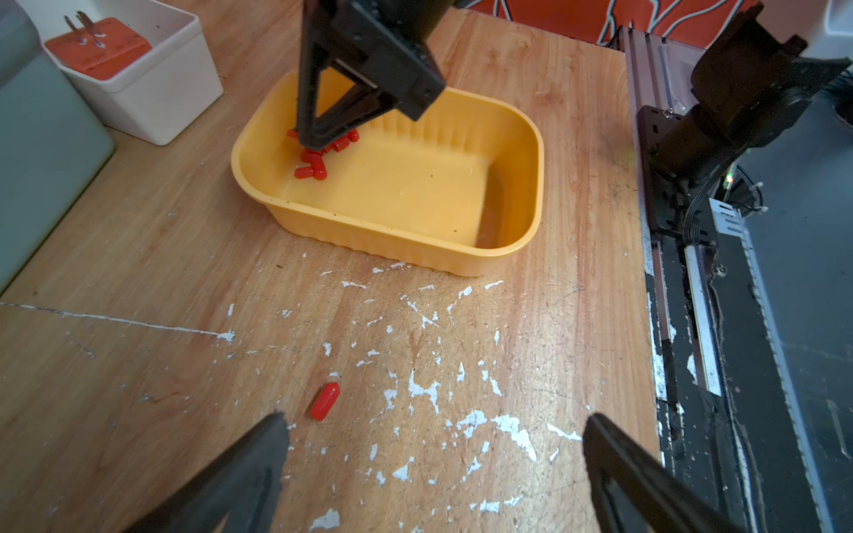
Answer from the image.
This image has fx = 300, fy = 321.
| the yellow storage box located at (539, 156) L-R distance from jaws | right by 3.7 inches |
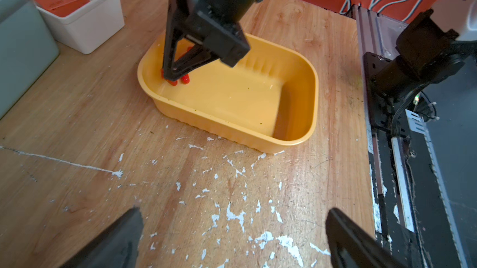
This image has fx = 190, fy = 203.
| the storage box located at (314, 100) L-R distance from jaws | right by 4.6 inches |
